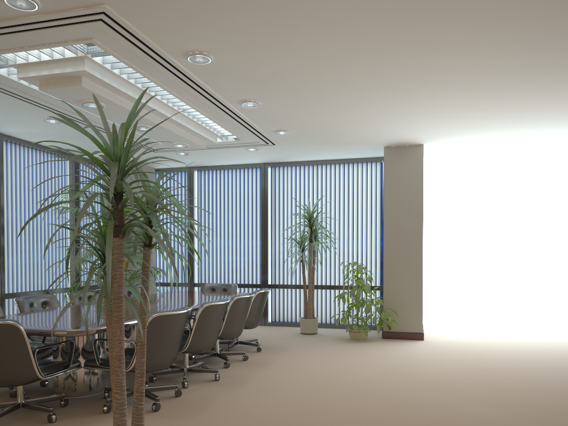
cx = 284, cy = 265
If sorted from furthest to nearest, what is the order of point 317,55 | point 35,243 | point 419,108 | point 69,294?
point 35,243 → point 69,294 → point 419,108 → point 317,55

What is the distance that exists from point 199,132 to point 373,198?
11.7 ft

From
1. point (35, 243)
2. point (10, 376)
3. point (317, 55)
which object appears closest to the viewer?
point (10, 376)

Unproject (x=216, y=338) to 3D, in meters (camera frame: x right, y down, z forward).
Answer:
(-0.72, 0.78, 5.21)

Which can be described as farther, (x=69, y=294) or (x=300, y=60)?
(x=69, y=294)

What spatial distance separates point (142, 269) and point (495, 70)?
3.88 m

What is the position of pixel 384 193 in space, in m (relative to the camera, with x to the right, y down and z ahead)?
(1.58, -1.12, 7.73)

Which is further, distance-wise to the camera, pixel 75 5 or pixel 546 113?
pixel 546 113

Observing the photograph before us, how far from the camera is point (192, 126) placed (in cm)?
629

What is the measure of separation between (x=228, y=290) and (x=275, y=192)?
2298mm

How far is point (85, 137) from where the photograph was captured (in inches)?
281

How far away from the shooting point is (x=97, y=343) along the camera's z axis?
4.69m

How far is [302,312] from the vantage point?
9.11m

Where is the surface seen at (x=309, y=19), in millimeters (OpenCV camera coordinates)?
(182, -1778, 3537)

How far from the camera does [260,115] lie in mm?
5973

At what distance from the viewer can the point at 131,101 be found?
16.8 feet

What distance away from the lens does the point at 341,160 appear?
8735 mm

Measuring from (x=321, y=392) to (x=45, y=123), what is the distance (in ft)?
16.1

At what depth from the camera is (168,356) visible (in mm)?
4314

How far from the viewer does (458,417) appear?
13.1 feet

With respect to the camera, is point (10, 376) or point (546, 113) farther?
point (546, 113)

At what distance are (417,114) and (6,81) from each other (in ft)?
14.8

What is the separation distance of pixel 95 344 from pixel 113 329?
233 cm
